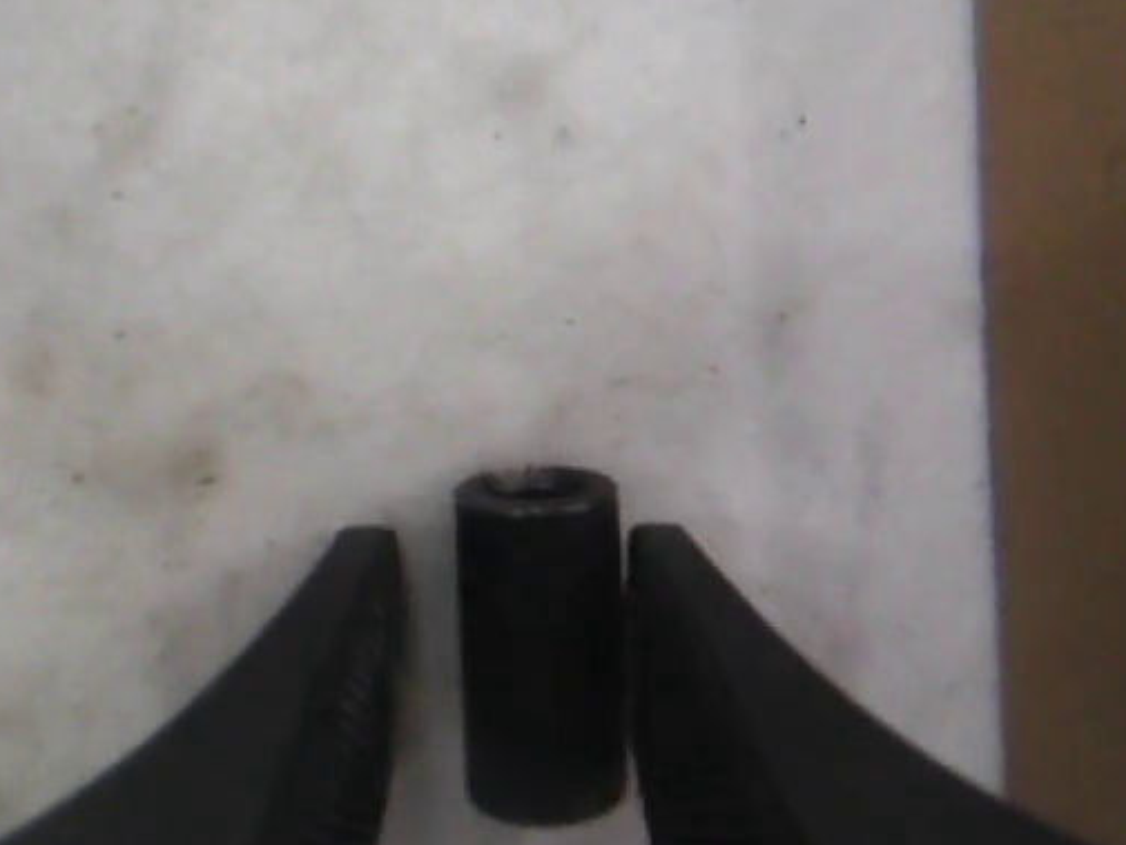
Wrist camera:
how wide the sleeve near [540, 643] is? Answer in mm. 17
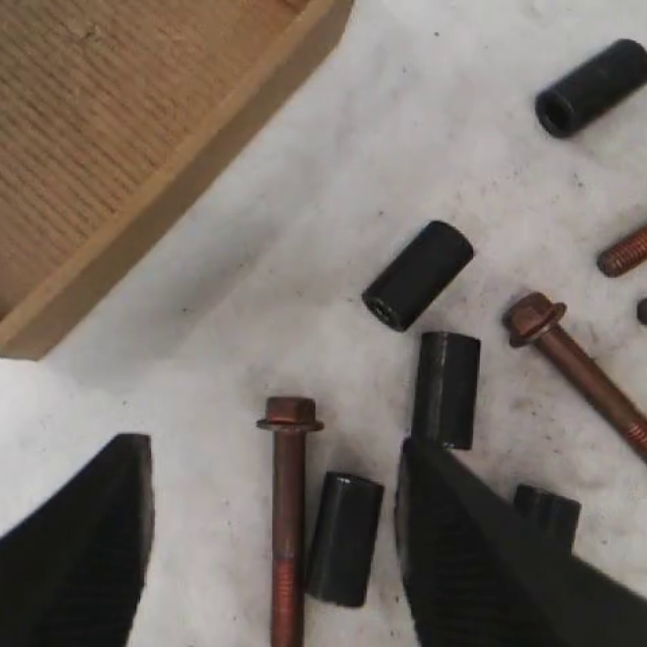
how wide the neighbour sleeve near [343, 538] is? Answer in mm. 17
